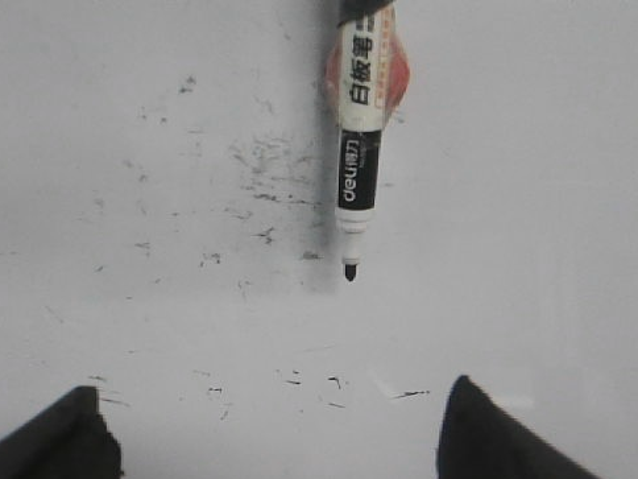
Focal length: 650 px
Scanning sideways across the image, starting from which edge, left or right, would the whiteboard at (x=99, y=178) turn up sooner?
left
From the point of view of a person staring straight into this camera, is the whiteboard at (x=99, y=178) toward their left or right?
right
